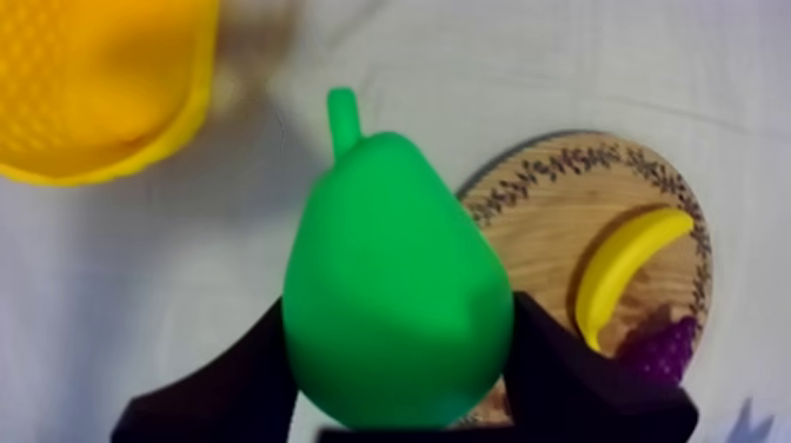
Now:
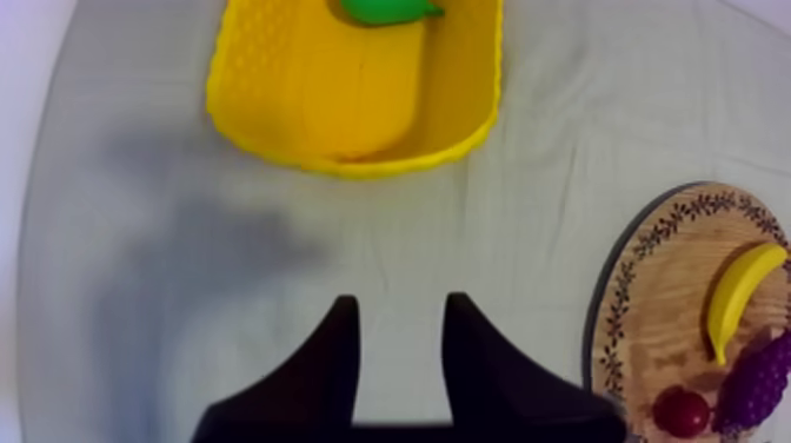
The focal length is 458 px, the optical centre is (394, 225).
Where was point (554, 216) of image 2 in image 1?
hidden
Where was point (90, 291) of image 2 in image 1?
out of view
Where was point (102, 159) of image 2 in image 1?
out of view
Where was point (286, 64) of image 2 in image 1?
[66, 48]
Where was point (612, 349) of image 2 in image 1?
hidden
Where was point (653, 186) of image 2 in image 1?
[497, 139]
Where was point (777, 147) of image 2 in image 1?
[692, 86]
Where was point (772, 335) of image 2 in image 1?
[673, 315]
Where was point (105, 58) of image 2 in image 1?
out of view
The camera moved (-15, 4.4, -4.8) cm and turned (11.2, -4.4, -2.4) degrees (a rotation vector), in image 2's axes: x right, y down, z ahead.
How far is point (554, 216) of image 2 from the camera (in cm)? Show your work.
In image 1: hidden, so can't triangulate
Depth ≈ 40.0 cm
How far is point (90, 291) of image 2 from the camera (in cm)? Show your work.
In image 1: out of view, so can't triangulate
Depth ≈ 36.7 cm
